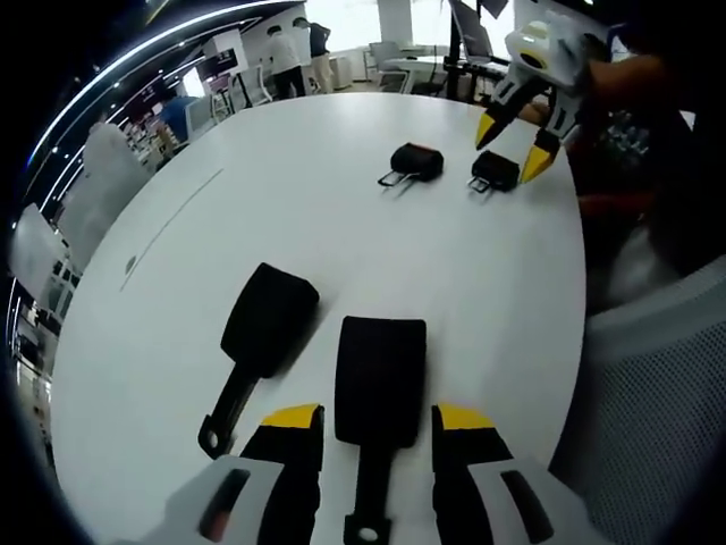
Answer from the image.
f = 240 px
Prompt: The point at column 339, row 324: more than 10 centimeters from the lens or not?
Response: yes

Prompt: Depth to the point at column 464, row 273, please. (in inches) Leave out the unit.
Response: 7.1

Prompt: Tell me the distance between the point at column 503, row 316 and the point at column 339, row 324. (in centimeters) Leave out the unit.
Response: 12.0

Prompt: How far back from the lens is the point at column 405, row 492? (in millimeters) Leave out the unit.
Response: 109

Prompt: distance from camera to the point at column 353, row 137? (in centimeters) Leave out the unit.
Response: 31.9

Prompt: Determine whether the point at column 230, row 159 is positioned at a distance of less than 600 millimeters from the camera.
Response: yes

